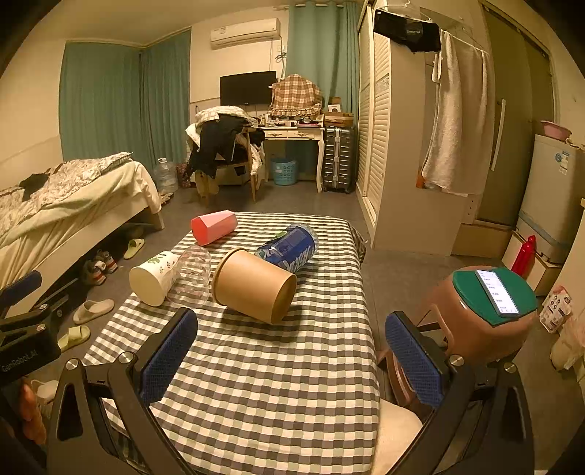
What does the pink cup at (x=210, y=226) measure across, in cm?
5.7 centimeters
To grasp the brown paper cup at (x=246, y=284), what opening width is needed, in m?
0.072 meters
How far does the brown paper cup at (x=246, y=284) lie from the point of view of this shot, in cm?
26.2 centimeters
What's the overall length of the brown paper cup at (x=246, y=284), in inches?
4.2 inches
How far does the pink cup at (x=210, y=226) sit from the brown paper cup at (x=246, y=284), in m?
0.225 meters
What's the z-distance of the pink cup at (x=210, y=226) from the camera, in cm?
43.7 centimeters
